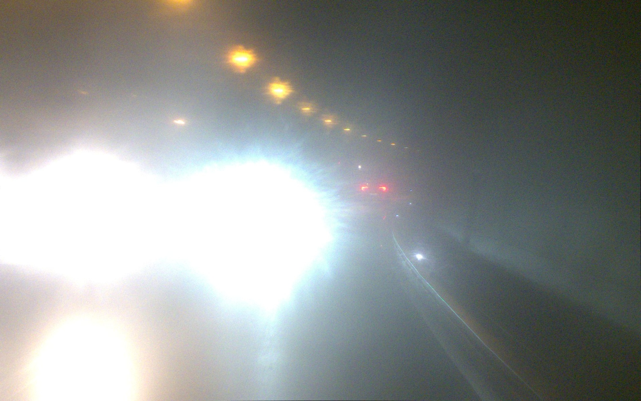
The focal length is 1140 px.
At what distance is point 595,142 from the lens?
1272 cm

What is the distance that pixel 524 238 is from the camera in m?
17.3

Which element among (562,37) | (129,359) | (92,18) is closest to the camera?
(562,37)

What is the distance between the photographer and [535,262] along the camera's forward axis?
1594 centimetres

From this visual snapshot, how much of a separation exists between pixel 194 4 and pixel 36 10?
308cm

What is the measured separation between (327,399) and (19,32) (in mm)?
18016

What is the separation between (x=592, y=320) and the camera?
11.6 meters

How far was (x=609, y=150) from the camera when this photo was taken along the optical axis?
1208cm

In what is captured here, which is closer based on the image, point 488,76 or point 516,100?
point 516,100

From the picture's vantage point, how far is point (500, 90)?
20042mm

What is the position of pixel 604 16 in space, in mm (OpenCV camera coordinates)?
(2945, -1845, 11794)

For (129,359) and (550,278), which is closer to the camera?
(550,278)

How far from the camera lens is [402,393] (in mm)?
8529

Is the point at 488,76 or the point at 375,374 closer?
the point at 375,374

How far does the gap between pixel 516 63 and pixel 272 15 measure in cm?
796

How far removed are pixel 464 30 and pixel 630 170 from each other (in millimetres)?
11739

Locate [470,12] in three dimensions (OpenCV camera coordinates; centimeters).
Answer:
(268, -323, 2021)

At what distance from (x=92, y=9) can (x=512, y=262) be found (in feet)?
34.1

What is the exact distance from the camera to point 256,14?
2415cm

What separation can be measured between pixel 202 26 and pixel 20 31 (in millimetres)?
4201

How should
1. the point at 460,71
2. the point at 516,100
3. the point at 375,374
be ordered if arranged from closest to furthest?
the point at 375,374
the point at 516,100
the point at 460,71

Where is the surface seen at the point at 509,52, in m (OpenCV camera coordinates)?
(3.00, -2.25, 17.96)

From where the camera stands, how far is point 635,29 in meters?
10.9
